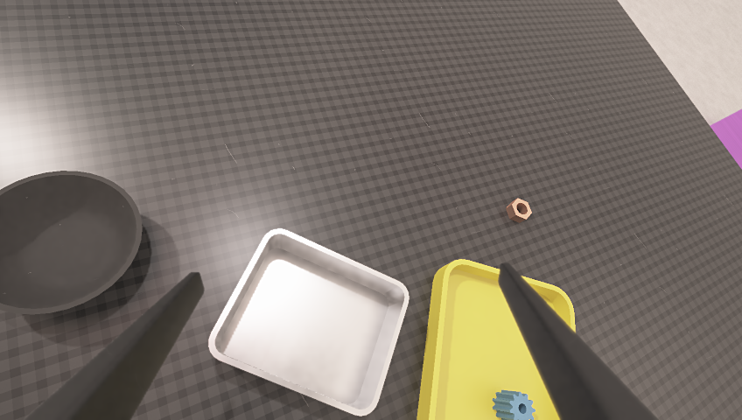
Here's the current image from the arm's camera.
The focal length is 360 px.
Self-check: in my camera frame, up or down to aim at the gear seen at (513,405)?
Down, in its own frame.

Distance from the end of the fingers to the nut seen at (522,209), please. Roughly is fine.
Roughly 28 centimetres.

which one closer to gripper, the tray seen at (312,323) or the bowl seen at (63,240)?
Should be the tray.

Please say distance from gripper finger tip until the tray seen at (479,346). Roughly is fine.
Distance is 21 centimetres.

